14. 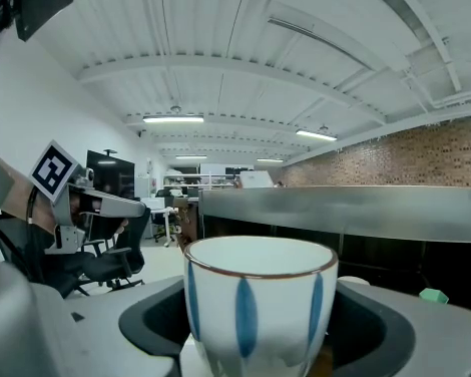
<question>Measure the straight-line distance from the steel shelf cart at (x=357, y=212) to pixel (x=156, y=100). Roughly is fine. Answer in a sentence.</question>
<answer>It comes to 3.6 meters.</answer>
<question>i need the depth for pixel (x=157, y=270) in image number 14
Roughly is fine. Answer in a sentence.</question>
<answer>The camera is 1.9 meters from pixel (x=157, y=270) in image number 14.</answer>
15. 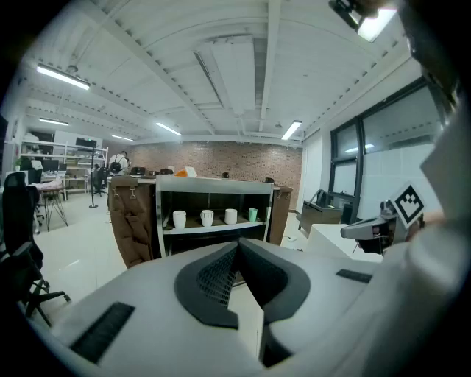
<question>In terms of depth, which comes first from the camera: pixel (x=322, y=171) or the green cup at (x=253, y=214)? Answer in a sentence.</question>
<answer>The green cup at (x=253, y=214) is the nearer one.</answer>
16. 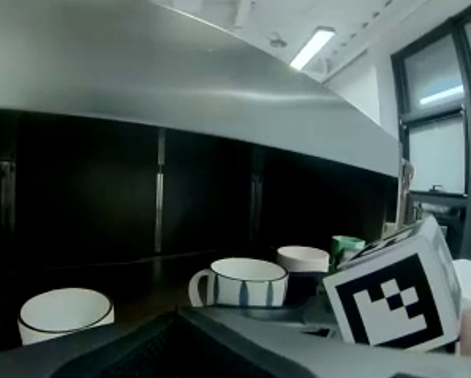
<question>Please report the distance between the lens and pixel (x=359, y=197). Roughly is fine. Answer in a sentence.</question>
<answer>Pixel (x=359, y=197) sits about 0.6 meters away.</answer>
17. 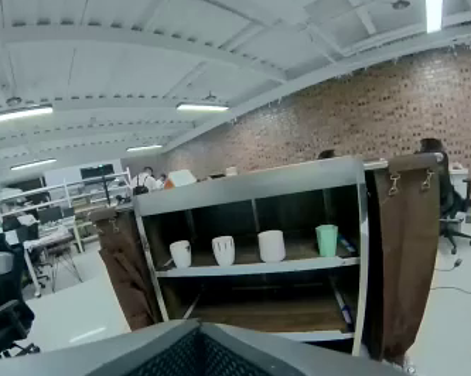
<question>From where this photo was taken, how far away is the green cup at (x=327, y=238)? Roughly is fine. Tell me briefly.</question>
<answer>0.7 meters.</answer>
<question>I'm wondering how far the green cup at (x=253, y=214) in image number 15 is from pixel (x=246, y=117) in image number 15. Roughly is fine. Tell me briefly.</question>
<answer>3.0 meters or so.</answer>
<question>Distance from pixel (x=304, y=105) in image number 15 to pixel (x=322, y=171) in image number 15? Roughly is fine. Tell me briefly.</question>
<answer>Roughly 1.8 meters.</answer>
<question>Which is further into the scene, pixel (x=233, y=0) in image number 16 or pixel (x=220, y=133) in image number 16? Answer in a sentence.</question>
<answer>That would be pixel (x=233, y=0) in image number 16.</answer>
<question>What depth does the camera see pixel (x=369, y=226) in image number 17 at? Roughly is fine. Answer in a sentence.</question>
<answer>That's 0.6 meters.</answer>
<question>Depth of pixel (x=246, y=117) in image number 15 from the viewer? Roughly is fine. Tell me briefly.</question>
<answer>Around 2.9 meters.</answer>
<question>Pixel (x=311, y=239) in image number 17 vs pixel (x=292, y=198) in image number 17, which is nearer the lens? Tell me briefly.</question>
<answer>pixel (x=311, y=239) in image number 17</answer>
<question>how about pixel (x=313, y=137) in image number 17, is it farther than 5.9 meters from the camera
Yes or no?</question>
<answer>No</answer>
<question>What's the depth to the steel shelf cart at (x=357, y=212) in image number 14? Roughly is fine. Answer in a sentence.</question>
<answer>Its depth is about 0.2 meters.</answer>
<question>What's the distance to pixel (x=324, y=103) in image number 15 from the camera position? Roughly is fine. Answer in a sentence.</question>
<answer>That's 1.7 meters.</answer>
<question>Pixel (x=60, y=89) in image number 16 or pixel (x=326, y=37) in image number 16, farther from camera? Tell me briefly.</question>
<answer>Pixel (x=326, y=37) in image number 16, by depth.</answer>
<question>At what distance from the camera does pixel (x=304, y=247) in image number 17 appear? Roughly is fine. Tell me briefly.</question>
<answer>About 0.8 meters.</answer>
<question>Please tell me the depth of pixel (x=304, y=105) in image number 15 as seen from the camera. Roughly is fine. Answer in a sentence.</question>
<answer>It's roughly 2.0 meters from the lens.</answer>
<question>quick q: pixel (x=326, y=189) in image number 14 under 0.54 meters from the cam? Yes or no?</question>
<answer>Yes</answer>
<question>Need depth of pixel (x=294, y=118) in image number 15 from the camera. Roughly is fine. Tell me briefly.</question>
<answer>Around 2.7 meters.</answer>
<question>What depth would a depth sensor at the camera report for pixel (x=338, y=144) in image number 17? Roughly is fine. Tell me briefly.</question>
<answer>Close to 3.7 meters.</answer>
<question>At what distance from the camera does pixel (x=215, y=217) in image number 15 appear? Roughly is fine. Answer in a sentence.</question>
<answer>Its depth is about 0.9 meters.</answer>
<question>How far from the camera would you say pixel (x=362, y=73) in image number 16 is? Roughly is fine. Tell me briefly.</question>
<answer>Somewhere near 3.1 meters.</answer>
